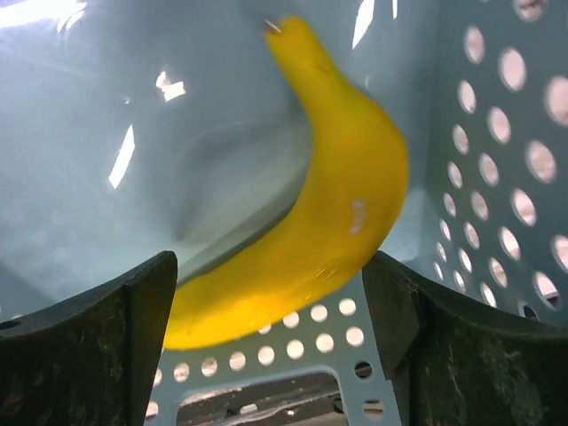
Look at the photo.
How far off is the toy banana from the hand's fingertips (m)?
0.046 metres
